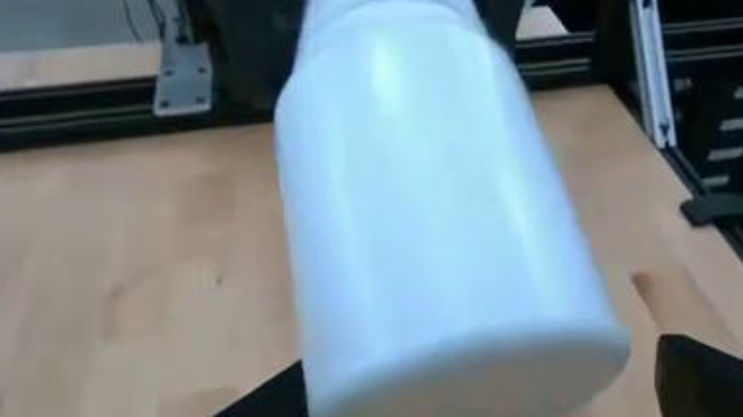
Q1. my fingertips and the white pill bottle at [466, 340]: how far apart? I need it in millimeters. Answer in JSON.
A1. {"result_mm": 47}

